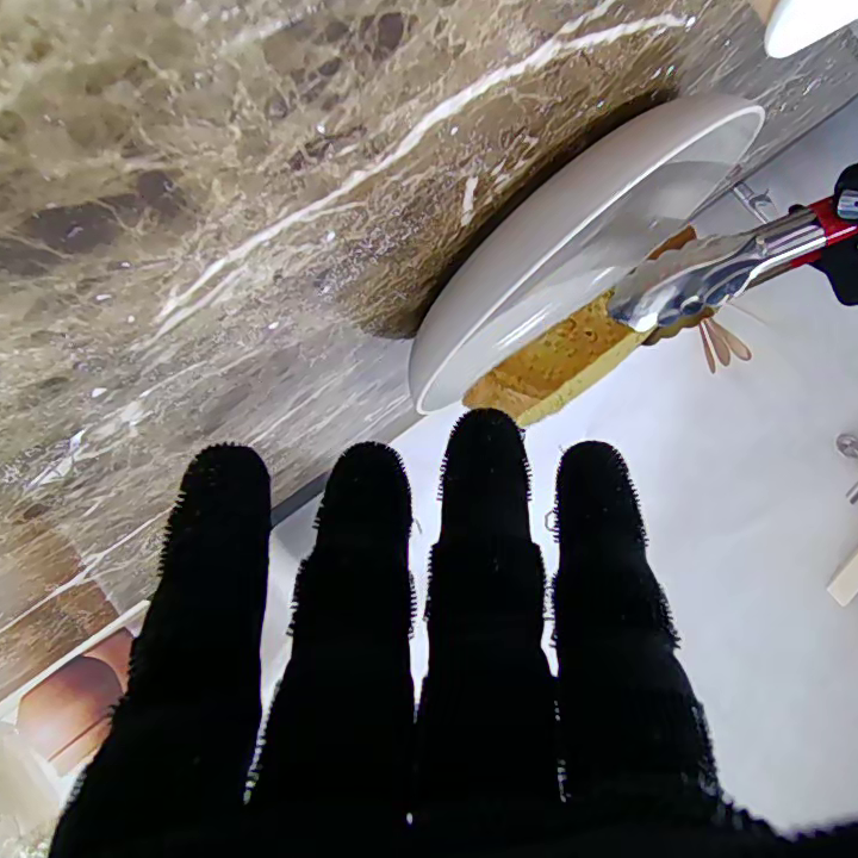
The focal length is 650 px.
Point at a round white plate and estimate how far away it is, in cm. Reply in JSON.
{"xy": [524, 260], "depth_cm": 27.7}
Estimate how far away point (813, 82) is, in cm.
54.8
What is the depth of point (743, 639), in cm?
68.8
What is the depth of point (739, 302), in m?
0.844
